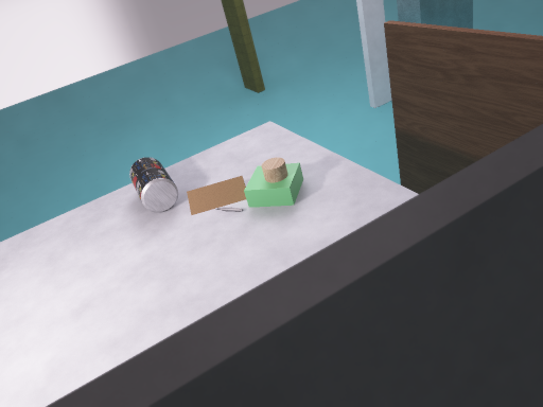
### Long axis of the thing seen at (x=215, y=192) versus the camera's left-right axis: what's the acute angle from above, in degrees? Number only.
10

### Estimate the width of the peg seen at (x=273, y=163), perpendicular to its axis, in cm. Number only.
4.0

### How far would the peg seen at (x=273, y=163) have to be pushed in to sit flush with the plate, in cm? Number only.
2.5

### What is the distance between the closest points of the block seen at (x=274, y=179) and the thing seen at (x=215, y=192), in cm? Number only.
0.9

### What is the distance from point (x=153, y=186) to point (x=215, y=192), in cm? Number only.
10.8

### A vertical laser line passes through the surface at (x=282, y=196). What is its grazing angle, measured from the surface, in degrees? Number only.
0

